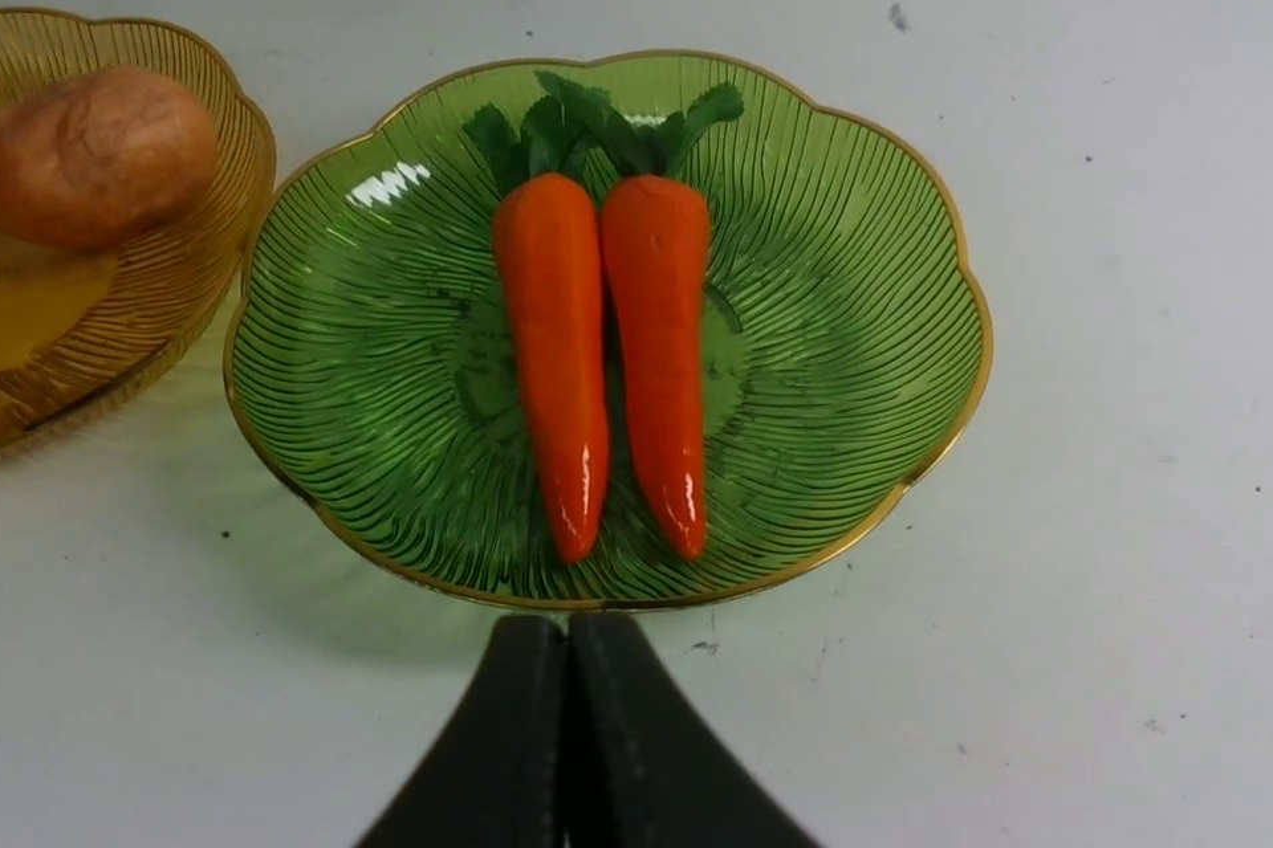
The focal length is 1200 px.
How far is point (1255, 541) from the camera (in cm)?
37.3
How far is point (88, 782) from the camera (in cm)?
35.8
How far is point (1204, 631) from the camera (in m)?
0.356
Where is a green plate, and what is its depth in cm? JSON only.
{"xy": [367, 362], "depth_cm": 44.0}
